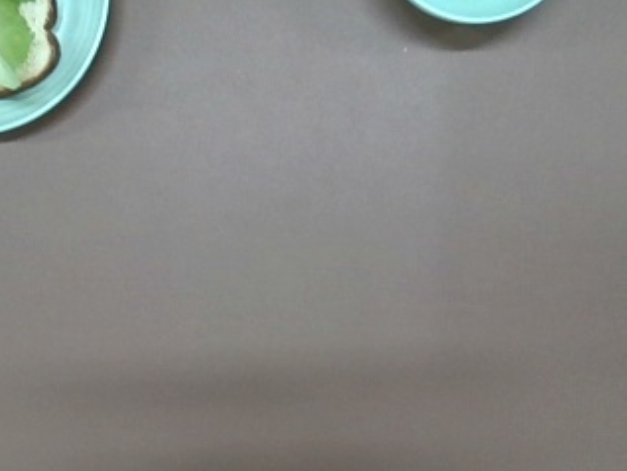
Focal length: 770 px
The z-distance from the camera to pixel (x=111, y=466) is 55.7 centimeters.
The camera is separated from pixel (x=77, y=416) by 55.5 centimeters.
The distance from the camera to pixel (x=436, y=274) comes out to 55.9 centimeters.
The vector from pixel (x=107, y=304) to pixel (x=77, y=416) has a length of 8.8 centimeters.
